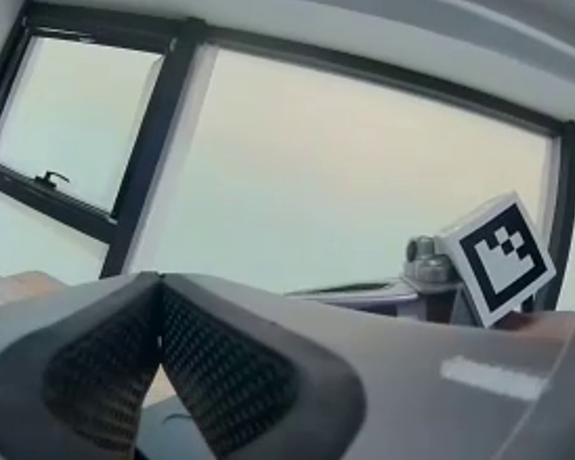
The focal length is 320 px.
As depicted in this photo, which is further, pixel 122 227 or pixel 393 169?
pixel 393 169

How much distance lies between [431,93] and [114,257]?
4.390 feet

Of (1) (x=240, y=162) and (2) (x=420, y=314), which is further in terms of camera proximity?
(1) (x=240, y=162)

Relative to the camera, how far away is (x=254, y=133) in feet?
3.86

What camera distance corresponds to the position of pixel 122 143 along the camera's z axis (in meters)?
1.10

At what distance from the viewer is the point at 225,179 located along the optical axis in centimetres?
118.1

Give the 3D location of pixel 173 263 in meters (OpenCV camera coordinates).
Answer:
(-0.418, 0.142, 1.189)

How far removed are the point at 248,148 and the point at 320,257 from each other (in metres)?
0.48

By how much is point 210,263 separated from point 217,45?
0.86 metres

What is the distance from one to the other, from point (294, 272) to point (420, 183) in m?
0.57

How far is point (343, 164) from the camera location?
48.10 inches

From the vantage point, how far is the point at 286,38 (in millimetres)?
1095

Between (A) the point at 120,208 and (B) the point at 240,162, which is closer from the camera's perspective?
(A) the point at 120,208

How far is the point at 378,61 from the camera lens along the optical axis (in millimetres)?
1143

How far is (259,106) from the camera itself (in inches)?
45.99

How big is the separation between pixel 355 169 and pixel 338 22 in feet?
1.72

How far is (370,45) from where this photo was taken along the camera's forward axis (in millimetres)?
1029

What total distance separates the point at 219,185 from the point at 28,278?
730mm

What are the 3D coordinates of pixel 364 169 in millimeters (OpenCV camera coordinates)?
(287, -213, 1232)

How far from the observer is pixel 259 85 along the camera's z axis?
1.16m

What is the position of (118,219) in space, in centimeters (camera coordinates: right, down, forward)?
(-59.3, -1.1, 105.3)
